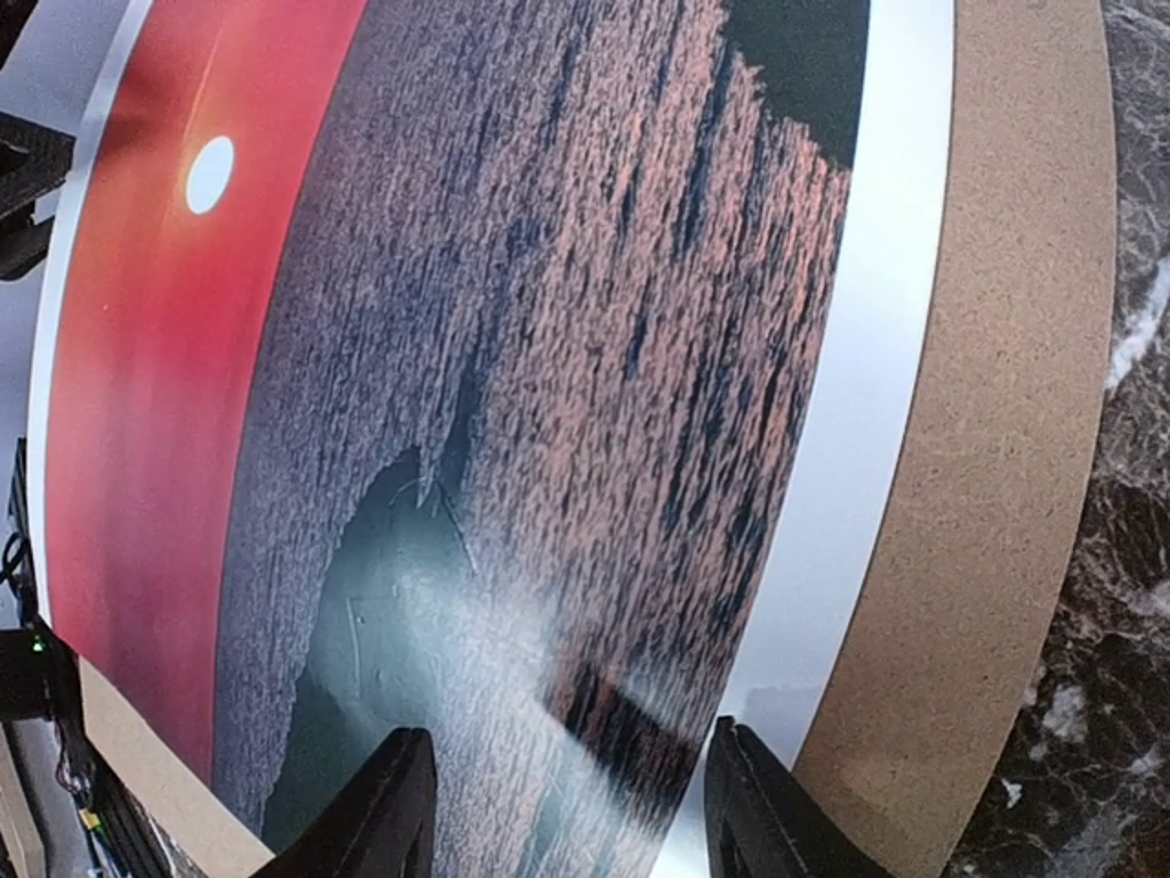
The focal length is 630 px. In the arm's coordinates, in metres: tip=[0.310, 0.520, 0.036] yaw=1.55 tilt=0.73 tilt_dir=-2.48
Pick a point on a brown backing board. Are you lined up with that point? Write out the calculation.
Brown backing board: pixel (940, 653)
Where the gripper would land if lowered straight down: (614, 728)
Error right in the image ~ 0.057 m
Error up in the image ~ 0.017 m
Image right, in the arm's axes = (cos(yaw), sin(yaw)) = (cos(1.55), sin(1.55)) = (0.021, 1.000)
Image up, in the arm's axes = (-sin(yaw), cos(yaw)) = (-1.000, 0.021)
Move = error right * image right + error up * image up = 0.057 * (0.021, 1.000) + 0.017 * (-1.000, 0.021) = (-0.016, 0.057) m
New position = tip + move = (0.310, 0.520) + (-0.016, 0.057) = (0.294, 0.577) m
Length of the move = sqrt((-0.016)**2 + 0.057**2) = 0.059 m
Lined up (within 0.02 m)? 0.059 >= 0.02, so no
